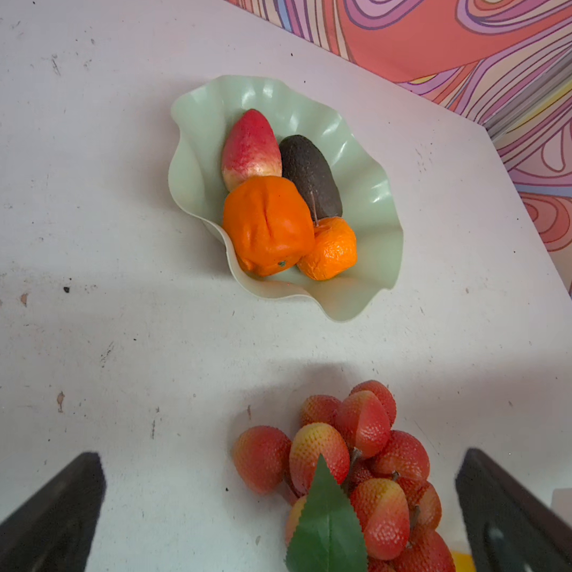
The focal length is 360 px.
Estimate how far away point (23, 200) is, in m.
0.248
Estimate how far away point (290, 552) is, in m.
0.176
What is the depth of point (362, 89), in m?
0.578
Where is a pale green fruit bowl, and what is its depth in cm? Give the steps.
Pixel: (209, 109)
Edges: (202, 86), (370, 301)
Apparent span = √((370 - 202)² + (301 - 86)²) = 273 px
Real span ≈ 21.5 cm
Depth = focal length · real span / apparent span = 360 · 21.5 / 273 = 28.4 cm
